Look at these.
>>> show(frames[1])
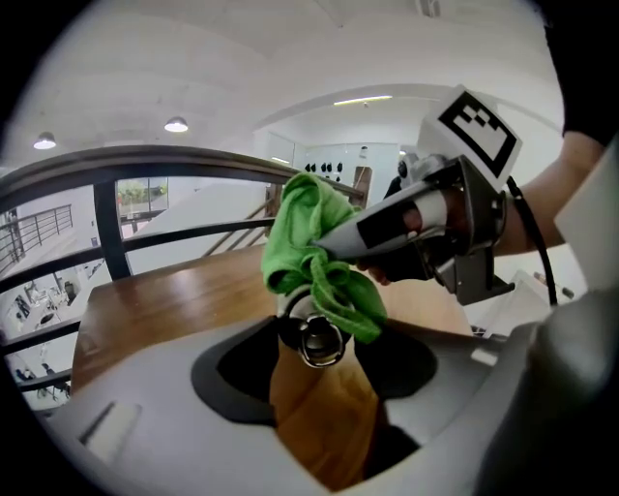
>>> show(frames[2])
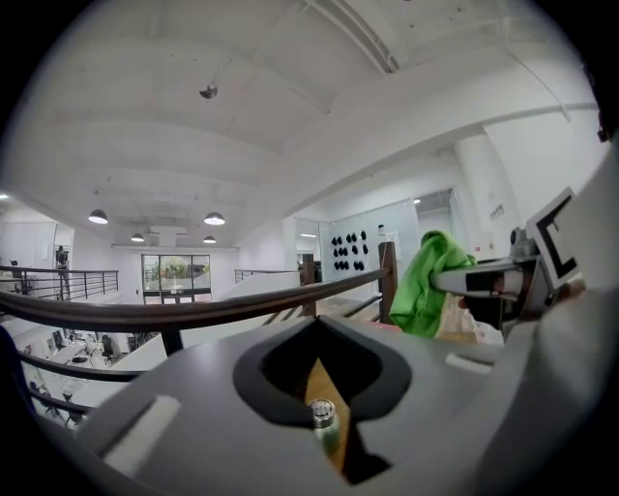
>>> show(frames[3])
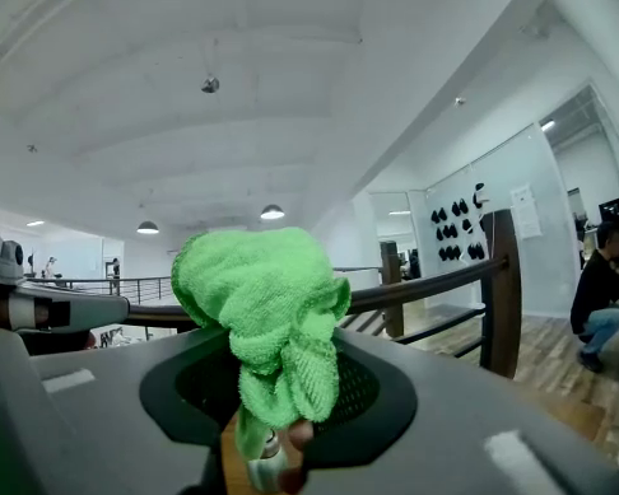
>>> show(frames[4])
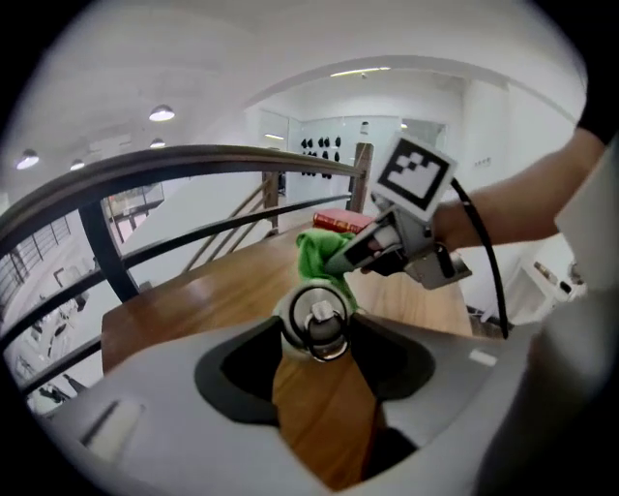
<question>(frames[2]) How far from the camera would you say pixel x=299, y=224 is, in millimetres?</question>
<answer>3888</answer>
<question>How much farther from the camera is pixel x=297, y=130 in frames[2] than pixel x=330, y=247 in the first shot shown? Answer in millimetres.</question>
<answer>2264</answer>
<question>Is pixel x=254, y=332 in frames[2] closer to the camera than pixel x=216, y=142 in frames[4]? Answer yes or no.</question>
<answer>yes</answer>
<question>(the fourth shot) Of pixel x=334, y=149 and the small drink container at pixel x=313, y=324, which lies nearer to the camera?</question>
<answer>small drink container at pixel x=313, y=324</answer>
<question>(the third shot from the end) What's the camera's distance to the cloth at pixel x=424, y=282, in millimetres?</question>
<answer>147</answer>
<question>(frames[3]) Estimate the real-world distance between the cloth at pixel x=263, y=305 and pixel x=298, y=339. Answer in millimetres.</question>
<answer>20</answer>
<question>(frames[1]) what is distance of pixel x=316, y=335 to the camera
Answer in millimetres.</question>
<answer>79</answer>
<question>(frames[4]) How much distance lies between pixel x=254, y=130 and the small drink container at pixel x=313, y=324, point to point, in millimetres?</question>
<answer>3451</answer>
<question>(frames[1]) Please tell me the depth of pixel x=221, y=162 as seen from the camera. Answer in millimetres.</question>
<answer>351</answer>
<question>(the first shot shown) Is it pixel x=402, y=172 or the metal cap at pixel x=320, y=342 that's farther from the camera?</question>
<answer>pixel x=402, y=172</answer>
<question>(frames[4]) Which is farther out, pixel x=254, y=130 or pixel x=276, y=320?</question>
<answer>pixel x=254, y=130</answer>
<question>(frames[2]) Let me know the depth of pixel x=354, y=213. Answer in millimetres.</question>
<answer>3758</answer>
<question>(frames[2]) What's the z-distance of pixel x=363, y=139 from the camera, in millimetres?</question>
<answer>1507</answer>
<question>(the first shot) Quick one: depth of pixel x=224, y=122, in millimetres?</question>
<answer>2477</answer>
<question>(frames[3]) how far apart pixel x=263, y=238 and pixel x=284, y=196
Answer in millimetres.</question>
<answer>5543</answer>
